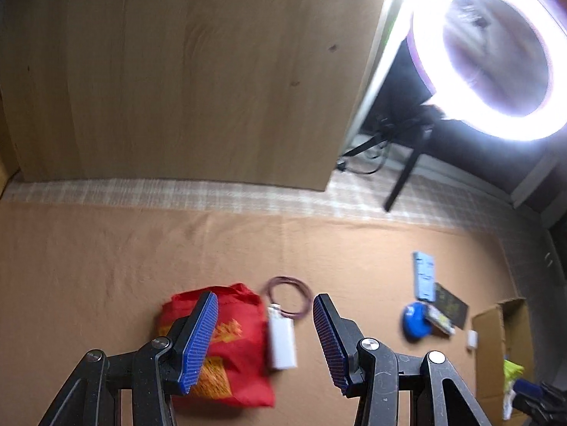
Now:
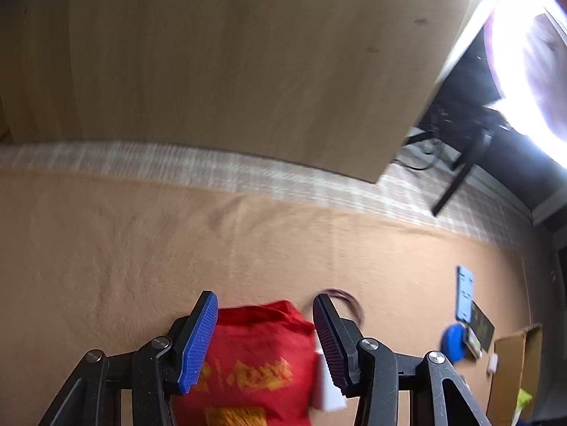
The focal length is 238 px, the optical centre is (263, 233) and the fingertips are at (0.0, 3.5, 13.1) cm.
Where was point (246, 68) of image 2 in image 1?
[203, 114]
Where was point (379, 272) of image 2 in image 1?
[328, 262]
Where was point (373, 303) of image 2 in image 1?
[324, 287]
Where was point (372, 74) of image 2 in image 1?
[299, 102]
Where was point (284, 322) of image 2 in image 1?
[234, 294]
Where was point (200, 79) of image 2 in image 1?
[171, 126]
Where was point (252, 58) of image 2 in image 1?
[206, 105]
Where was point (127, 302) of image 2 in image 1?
[126, 294]
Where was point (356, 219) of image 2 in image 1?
[304, 221]
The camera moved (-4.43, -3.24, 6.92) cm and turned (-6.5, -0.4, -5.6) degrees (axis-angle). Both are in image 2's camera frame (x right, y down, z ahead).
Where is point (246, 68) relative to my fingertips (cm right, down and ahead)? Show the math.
In image 1: (203, 114)
Lens distortion: too large to triangulate
Estimated depth ≈ 20.5 cm
Right of the camera ≈ -1.8 cm
Down from the camera ≈ -17.1 cm
From the fingertips = (right, down, depth) − fingertips = (-1.8, -17.1, 20.5) − (0.0, 3.5, 13.1) = (-1.8, -20.6, 7.4) cm
Between the fingers? no
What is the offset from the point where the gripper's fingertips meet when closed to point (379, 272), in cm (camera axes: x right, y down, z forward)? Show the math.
In image 1: (328, 262)
Lens distortion: too large to triangulate
Estimated depth ≈ 24.0 cm
Right of the camera ≈ 13.0 cm
Down from the camera ≈ 4.3 cm
From the fingertips = (right, down, depth) − fingertips = (13.0, 4.3, 24.0) − (0.0, 3.5, 13.1) = (13.0, 0.8, 10.9) cm
Between the fingers? no
